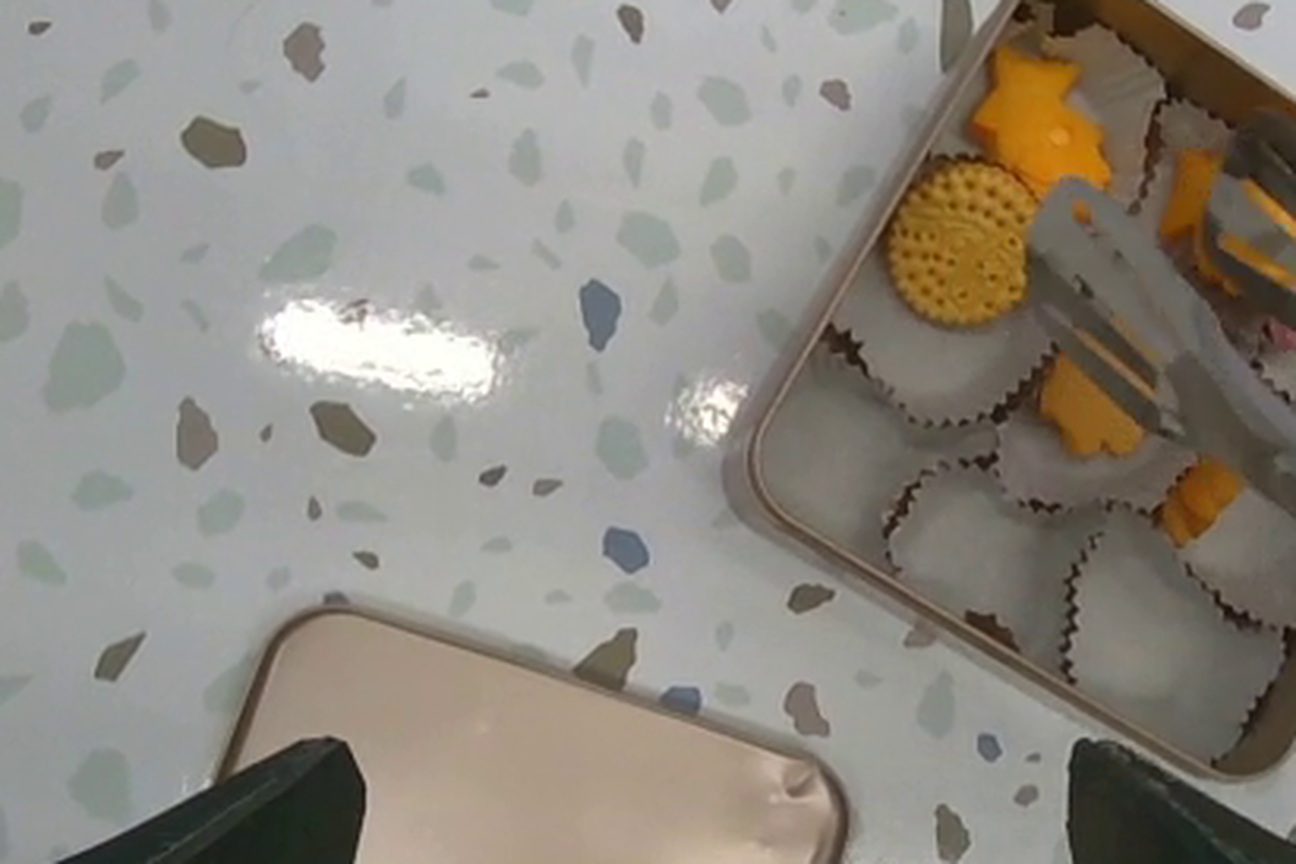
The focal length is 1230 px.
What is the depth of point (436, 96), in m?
0.371
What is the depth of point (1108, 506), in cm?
38.5
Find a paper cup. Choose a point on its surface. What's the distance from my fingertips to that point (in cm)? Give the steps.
Where the fingertips would meet: at (709, 765), depth ≈ 14.8 cm
Paper cup: at (1152, 648), depth ≈ 40.0 cm
Forward = object depth - fingertip depth = 40.0 - 14.8 = 25.2 cm
Right of the fingertips ≈ 13.0 cm
Down from the fingertips ≈ 0.4 cm
Straight-line distance = sqrt(forward^2 + right^2 + down^2) = sqrt(25.2^2 + 13.0^2 + 0.4^2) = 28.4 cm
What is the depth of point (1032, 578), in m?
0.398
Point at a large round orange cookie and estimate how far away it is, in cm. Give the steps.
Location: (957, 260)
Opposite edges: (948, 322), (970, 160)
Size in pixels = sqrt((970 - 948)^2 + (322 - 160)^2) = 163 px
True size ≈ 4.9 cm
Depth = focal length * true size / size in pixels = 1230 * 4.9 / 163 = 37.0 cm
